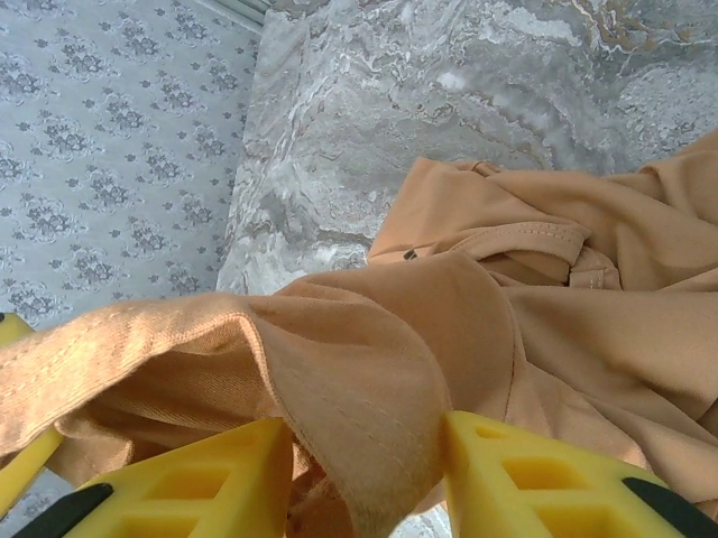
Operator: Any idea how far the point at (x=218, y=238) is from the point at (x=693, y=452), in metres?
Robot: 0.697 m
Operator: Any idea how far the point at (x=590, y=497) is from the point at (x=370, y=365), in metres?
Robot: 0.041 m
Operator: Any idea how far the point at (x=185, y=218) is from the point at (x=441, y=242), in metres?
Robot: 0.566 m
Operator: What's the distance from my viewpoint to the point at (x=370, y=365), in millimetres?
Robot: 85 mm.
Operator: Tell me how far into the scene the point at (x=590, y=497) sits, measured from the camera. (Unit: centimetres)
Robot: It's about 5.9 cm away.
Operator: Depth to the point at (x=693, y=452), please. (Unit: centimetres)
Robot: Depth: 14.6 cm.
